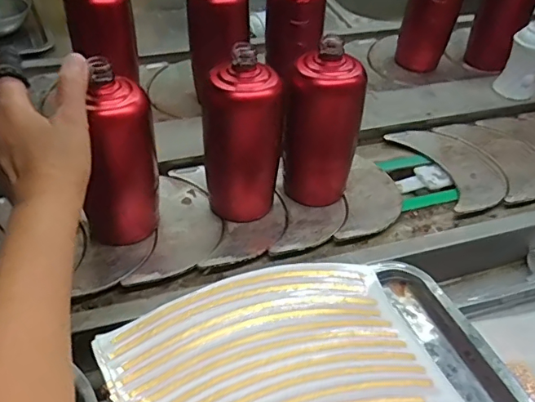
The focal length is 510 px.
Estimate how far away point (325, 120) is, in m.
0.528
